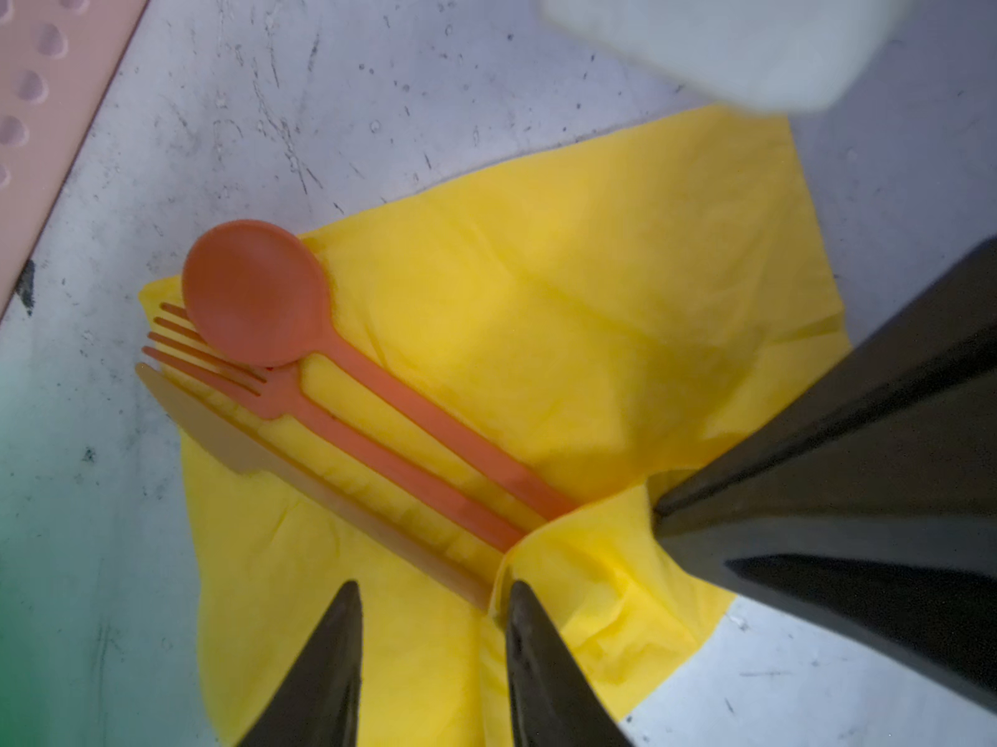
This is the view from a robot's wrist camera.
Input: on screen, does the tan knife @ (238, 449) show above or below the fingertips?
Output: above
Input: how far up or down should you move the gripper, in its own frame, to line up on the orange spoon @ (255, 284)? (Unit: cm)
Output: up: 5 cm
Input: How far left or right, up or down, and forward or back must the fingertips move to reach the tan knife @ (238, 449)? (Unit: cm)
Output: left: 7 cm, then up: 0 cm, then forward: 6 cm
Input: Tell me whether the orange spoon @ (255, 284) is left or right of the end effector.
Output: left
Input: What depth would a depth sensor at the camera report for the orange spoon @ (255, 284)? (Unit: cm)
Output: 13 cm
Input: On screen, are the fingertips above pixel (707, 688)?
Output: yes
